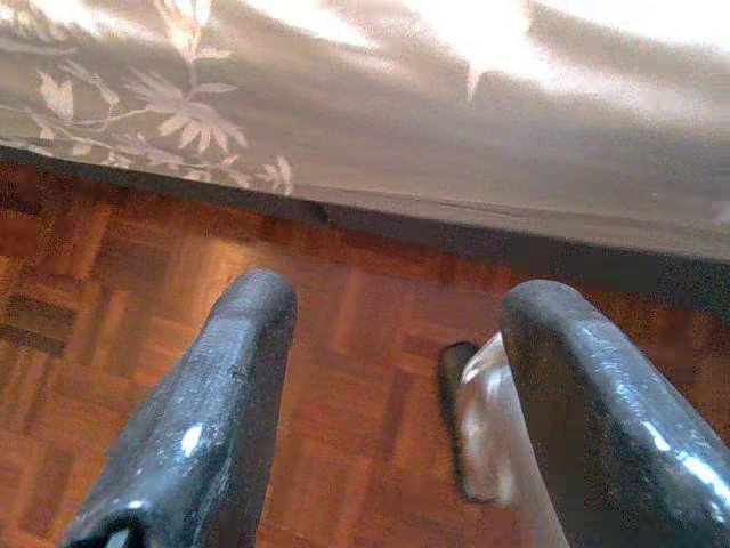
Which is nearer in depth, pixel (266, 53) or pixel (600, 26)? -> pixel (600, 26)
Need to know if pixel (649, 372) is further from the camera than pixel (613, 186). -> no
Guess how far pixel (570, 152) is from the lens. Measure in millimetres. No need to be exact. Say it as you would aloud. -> two hundred seventy-six millimetres
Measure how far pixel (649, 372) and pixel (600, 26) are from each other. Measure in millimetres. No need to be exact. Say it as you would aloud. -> two hundred twenty-nine millimetres
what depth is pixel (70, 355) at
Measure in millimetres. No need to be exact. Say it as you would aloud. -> seven hundred twenty-one millimetres
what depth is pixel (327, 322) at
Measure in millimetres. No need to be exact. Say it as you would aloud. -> six hundred sixty-eight millimetres
